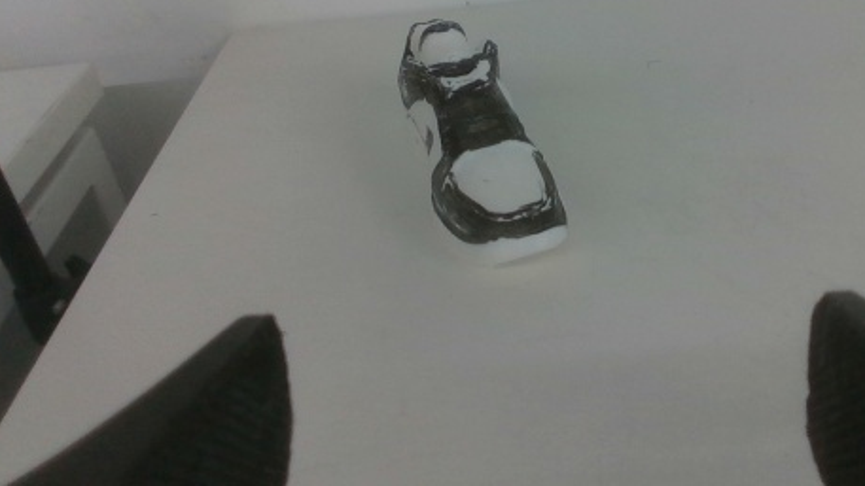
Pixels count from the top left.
Depth-wise, along the approach, the small white-and-black sneaker seen at (474, 140) lies in front of the fingers by 10.0 in.
Lining my fingers up with the small white-and-black sneaker seen at (474, 140) takes a sideways move of 1.1 in to the left.
